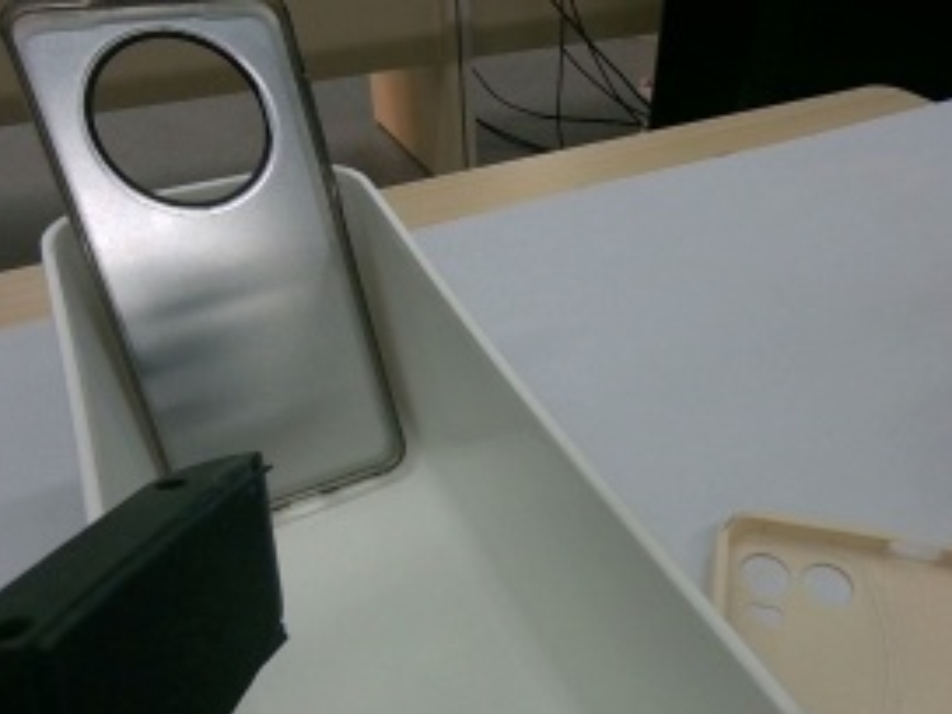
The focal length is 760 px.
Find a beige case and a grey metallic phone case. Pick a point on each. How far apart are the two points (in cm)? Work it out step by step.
Beige case: at (869, 614), depth ≈ 24.9 cm
Grey metallic phone case: at (225, 271), depth ≈ 24.9 cm
Offset across the image ≈ 24.0 cm
Depth offset = 24.9 - 24.9 = 0.0 cm
Distance = sqrt(offset across the image^2 + depth offset^2) = sqrt(24.0^2 + 0.0^2) = 24.0 cm
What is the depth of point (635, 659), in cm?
17.2
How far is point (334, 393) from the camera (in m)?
0.270
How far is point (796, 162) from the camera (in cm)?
51.6
